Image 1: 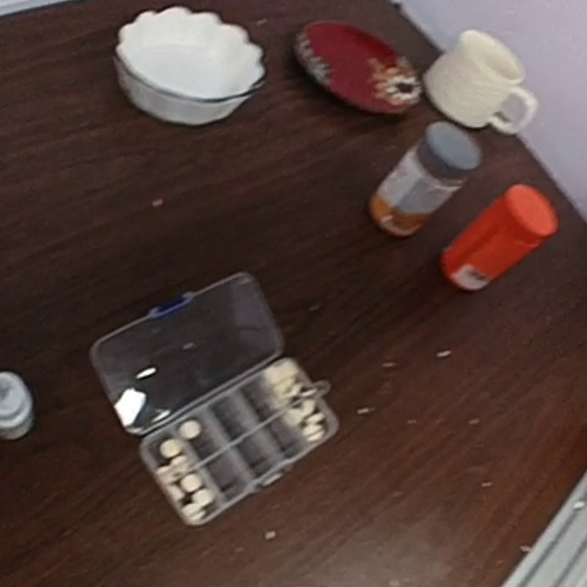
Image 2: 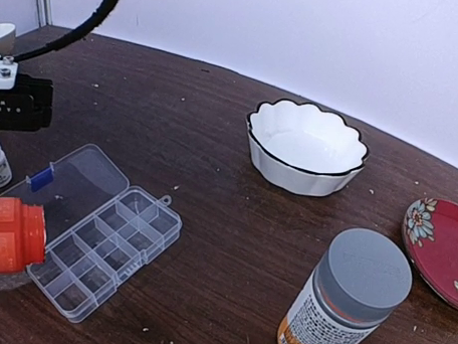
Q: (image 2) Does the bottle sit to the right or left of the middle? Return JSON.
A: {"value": "right"}
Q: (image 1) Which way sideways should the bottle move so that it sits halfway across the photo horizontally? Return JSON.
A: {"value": "left"}
